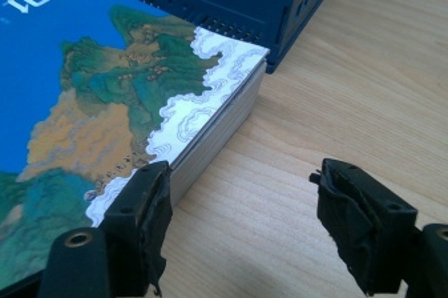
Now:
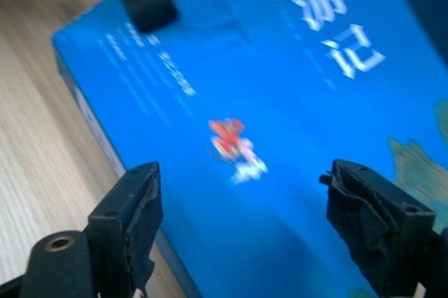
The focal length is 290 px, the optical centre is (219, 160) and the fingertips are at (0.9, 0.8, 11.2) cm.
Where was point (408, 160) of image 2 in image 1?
[76, 51]
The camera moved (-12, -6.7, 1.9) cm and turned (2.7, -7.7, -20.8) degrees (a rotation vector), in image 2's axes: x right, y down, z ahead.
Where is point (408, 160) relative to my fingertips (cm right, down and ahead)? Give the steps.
Same point in image 1: (76, 51)
Lens distortion: small
With the camera's turn undone = (76, 51) rotated by (-2.7, 7.7, 20.8) degrees = (165, 37)
Shift in x = 165 - 408 = -243 px
Pixels from centre = 165 - 219 = -54 px
Depth = (focal length * move right - pixels from centre * move ahead) / shift = (290 * (-12) - (-54) * 1.9) / (-243) = (-3480 - (-102.6)) / (-243) = -3377.4 / (-243) = 13.9 cm
Right of the camera = (x - centre x) * depth / focal length = (408 - 219) * 13.9 / 290 = 9.1 cm
Down from the camera = (y - centre y) * depth / focal length = (160 - 160) * 13.9 / 290 = 0.0 cm
From the fingertips = (right, down, depth) - fingertips = (9.1, 0.0, 13.9) - (0.9, 0.8, 11.2) = (8.2, -0.8, 2.7) cm
Is that point where the fingertips would close? no
